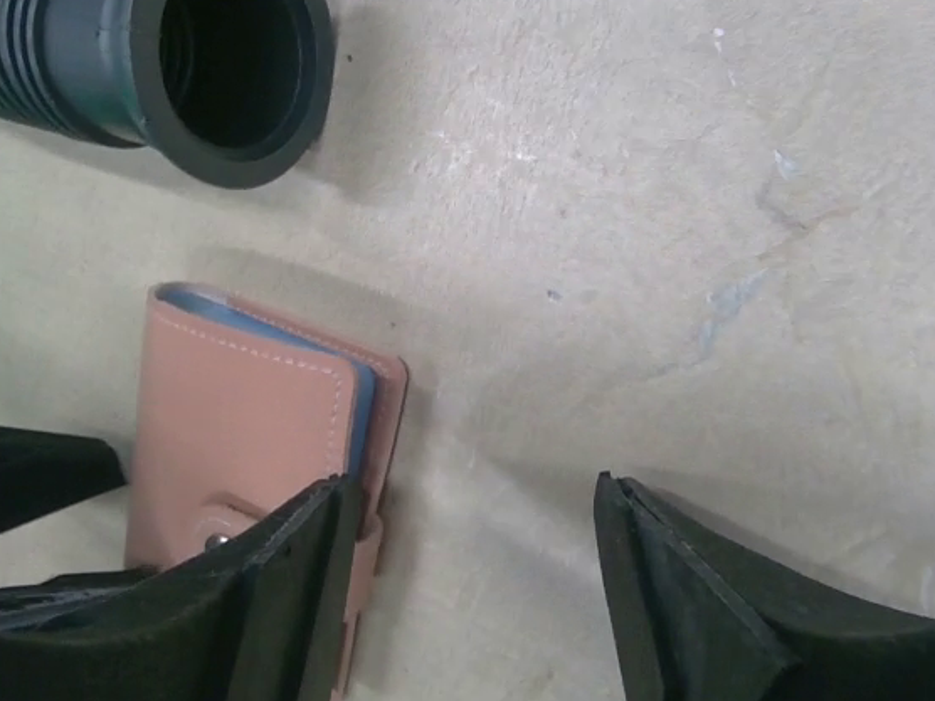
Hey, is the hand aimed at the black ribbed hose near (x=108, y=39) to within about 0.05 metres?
no
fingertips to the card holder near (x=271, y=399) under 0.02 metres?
no
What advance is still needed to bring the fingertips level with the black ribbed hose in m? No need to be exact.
0.05 metres
